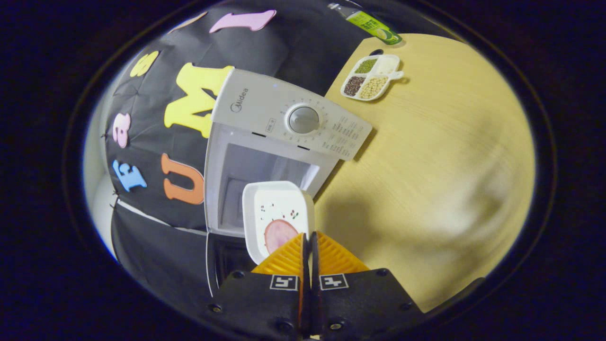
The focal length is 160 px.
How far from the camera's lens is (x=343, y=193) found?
0.929 feet

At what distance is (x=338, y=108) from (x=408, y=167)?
0.451 ft

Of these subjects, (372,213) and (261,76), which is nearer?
(261,76)

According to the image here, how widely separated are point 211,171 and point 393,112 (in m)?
0.343

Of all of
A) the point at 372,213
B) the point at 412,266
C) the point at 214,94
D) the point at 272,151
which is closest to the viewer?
the point at 412,266

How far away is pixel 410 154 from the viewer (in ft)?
0.576

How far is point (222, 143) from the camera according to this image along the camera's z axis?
20.7 cm

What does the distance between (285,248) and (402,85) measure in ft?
1.075

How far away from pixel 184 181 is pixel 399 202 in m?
0.869

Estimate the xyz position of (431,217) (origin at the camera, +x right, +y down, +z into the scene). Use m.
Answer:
(0.152, 0.059, 0.129)

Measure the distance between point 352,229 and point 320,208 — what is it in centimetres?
10.9

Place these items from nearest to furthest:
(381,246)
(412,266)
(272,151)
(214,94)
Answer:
(412,266) < (381,246) < (272,151) < (214,94)

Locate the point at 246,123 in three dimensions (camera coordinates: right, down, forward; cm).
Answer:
(-7.5, -7.4, 17.4)

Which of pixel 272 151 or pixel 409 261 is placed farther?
pixel 272 151

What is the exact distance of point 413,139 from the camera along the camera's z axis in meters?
0.172

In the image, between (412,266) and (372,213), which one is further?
(372,213)

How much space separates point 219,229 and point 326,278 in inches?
15.34

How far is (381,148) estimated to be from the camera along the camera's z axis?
224 mm

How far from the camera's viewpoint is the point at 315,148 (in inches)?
8.91

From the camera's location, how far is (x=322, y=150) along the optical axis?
233mm

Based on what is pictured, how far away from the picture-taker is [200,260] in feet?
2.114

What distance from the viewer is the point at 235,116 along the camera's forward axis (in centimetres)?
16.3

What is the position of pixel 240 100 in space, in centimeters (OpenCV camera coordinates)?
(-7.9, -10.2, 15.1)
